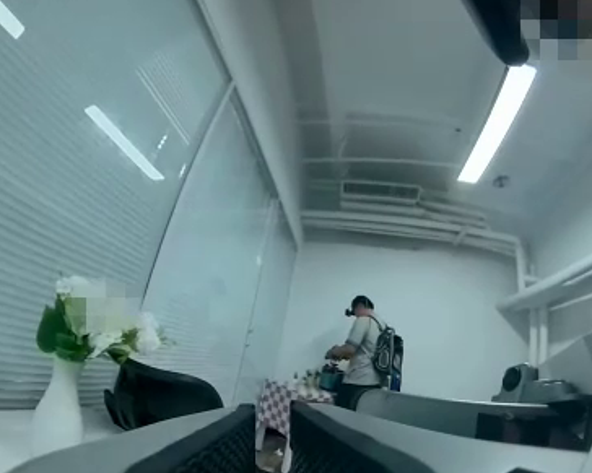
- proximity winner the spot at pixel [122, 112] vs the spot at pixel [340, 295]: the spot at pixel [122, 112]
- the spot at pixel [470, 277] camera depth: 2.55m
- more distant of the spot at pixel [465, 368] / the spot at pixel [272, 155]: the spot at pixel [465, 368]
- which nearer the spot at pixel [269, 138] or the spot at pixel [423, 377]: the spot at pixel [269, 138]
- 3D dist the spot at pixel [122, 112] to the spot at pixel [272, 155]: 1.23m
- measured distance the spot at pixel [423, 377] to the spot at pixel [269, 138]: 2.55m
